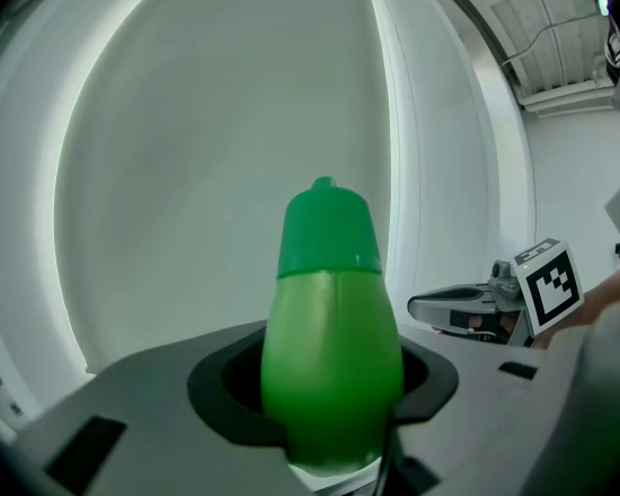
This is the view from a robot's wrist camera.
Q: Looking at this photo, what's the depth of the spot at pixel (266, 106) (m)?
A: 0.254 m
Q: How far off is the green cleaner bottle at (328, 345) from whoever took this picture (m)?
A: 0.055 m
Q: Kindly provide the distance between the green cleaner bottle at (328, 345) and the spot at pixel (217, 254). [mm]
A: 277 mm
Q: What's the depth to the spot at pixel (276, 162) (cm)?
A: 27.9 cm
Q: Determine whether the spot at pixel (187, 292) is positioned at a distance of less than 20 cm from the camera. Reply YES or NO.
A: NO
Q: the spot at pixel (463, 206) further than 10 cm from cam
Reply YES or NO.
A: YES
